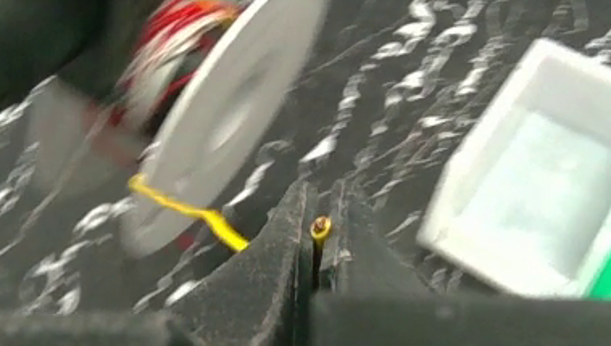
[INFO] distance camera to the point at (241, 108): 17.1 inches
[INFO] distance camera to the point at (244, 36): 14.0 inches
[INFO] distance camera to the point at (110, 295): 22.0 inches
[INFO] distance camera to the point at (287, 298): 3.3 inches
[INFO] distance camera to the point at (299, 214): 4.7 inches
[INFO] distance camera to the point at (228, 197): 23.1 inches
